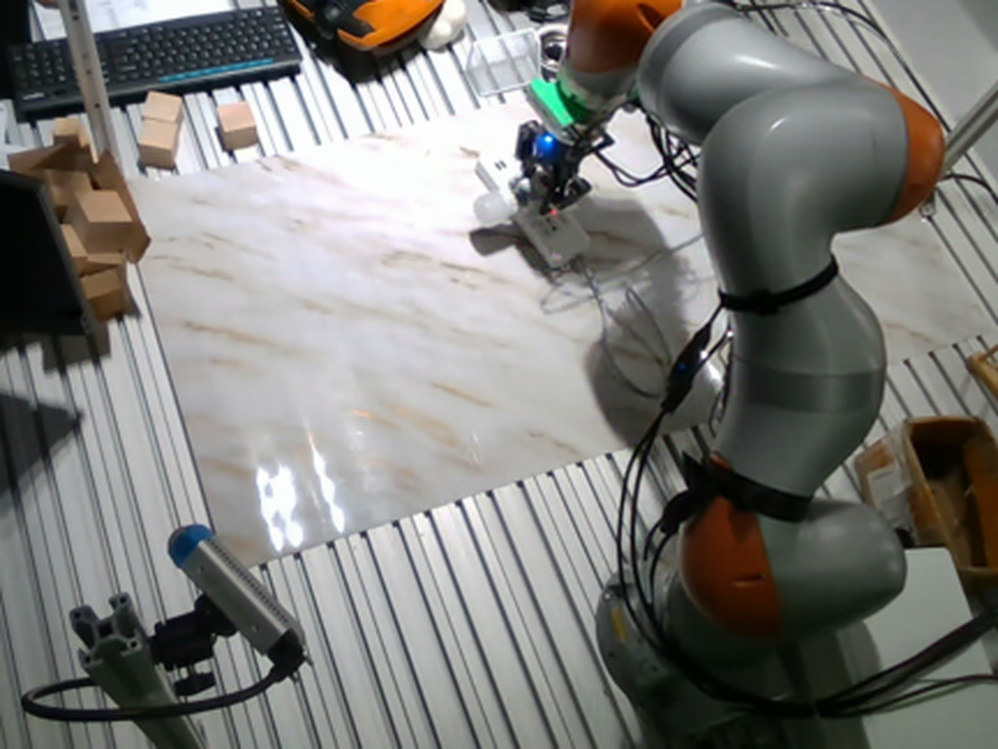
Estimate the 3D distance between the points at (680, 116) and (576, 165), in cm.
39.5
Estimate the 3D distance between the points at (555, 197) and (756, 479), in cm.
64.3
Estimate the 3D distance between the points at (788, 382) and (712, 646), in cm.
26.4
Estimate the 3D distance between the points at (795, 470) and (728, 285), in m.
0.175
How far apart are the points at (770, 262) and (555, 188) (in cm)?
61.3
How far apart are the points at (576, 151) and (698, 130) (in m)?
0.371
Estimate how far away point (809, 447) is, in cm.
93.3
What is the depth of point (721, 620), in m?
0.972
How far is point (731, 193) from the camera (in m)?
0.889
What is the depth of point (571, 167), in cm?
144.2
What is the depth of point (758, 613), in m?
0.959
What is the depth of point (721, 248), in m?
0.924
